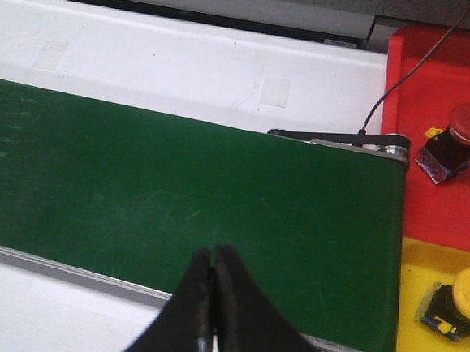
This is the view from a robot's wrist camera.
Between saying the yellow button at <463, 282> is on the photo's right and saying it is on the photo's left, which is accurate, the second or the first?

the first

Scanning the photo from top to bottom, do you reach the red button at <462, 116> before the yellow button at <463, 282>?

yes

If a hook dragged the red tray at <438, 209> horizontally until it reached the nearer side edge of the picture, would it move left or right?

right

